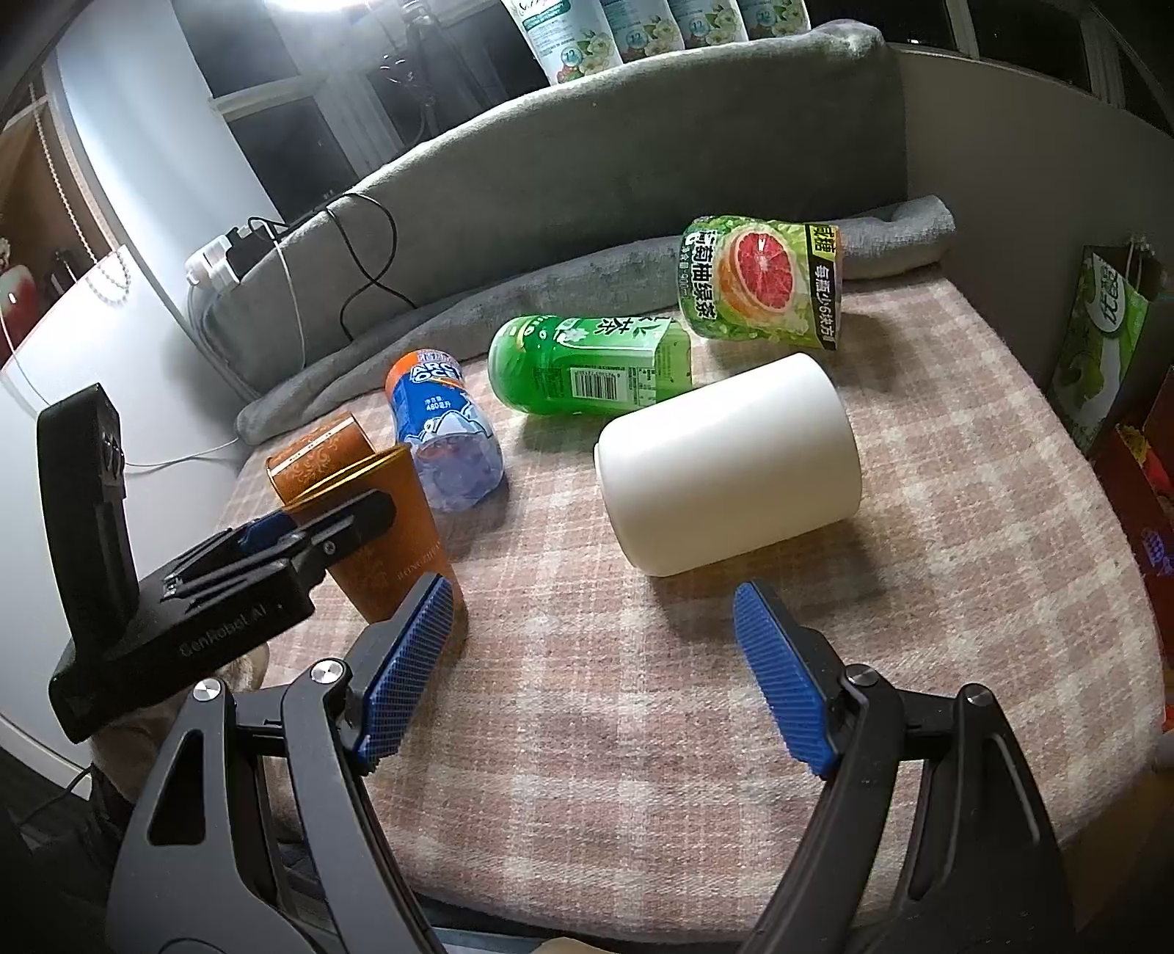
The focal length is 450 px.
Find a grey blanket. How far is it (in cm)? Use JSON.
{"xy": [629, 279], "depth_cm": 33.3}
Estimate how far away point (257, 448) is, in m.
0.51
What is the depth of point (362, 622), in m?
0.25
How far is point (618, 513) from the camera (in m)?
0.17
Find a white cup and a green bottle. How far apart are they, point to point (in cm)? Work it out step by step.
White cup: at (748, 461), depth ≈ 15.1 cm
Green bottle: at (548, 362), depth ≈ 25.6 cm
Gap across the image ≈ 9.8 cm
Depth gap = 25.6 − 15.1 = 10.5 cm
Straight-line distance = √(gap across the image² + depth gap²) = √(9.8² + 10.5²) = 14.4 cm
